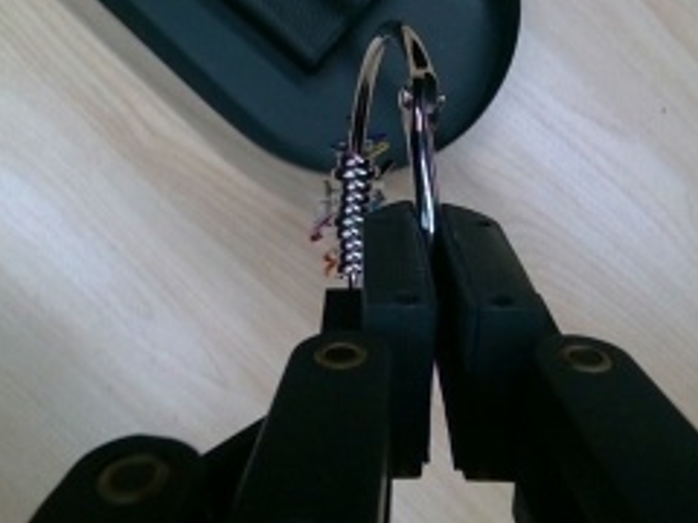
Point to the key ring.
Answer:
(408, 106)

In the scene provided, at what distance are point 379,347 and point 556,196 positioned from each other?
0.873 ft

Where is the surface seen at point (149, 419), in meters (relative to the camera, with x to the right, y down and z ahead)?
(-0.097, 0.077, 0.315)

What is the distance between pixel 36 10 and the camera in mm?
295

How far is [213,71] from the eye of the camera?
302 mm

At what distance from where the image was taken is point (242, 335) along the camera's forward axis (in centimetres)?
31.4

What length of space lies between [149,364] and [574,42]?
266mm

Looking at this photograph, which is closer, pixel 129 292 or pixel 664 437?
pixel 664 437

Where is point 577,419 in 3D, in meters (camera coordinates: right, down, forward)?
(0.023, 0.016, 0.064)

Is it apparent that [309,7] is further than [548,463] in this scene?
Yes

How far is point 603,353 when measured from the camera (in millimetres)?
75

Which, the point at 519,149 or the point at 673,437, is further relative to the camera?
the point at 519,149

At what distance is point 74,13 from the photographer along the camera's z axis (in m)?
0.296

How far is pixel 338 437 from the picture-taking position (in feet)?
0.204

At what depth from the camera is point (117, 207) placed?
12.03 inches

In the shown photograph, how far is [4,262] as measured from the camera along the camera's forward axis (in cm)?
30.5

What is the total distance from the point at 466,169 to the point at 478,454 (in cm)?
24.3

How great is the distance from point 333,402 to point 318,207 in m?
0.247
